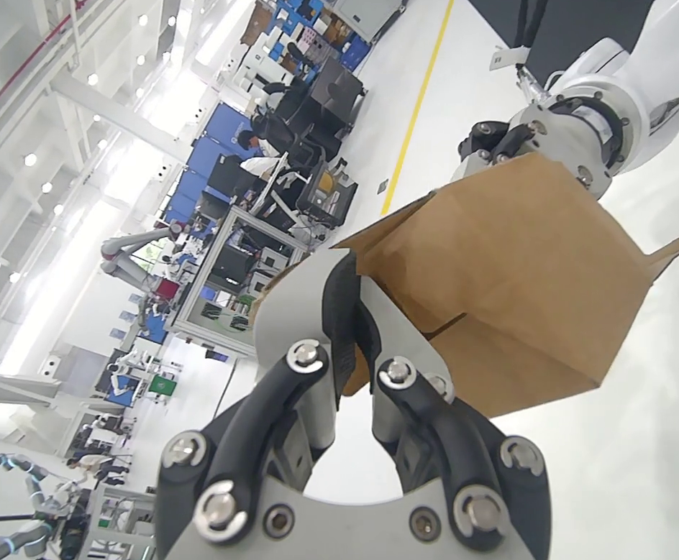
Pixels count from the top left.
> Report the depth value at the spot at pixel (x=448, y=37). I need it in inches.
Depth: 119.6 in.
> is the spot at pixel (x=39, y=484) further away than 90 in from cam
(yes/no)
Yes
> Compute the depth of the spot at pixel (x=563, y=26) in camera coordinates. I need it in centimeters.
83.0 cm.
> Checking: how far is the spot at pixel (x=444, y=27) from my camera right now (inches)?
127.4 in.
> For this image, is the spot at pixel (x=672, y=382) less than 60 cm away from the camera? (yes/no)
Yes
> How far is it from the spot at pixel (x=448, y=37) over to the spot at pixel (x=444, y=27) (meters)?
Roughly 0.311 m.
